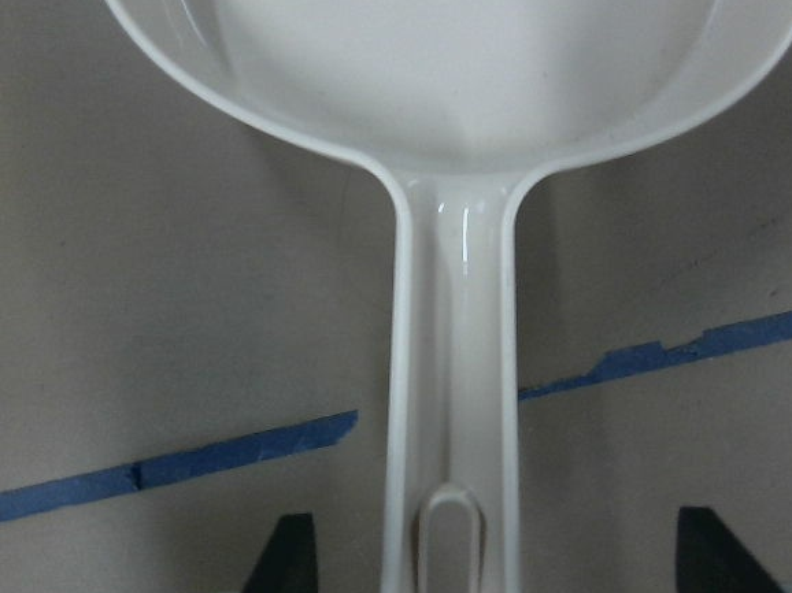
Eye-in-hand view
* **the handle at (454, 384) lateral displacement relative to the gripper:** Left: 9 mm.
* **fingers-to-handle at (454, 384) vertical offset, tool frame:** Up: 38 mm.
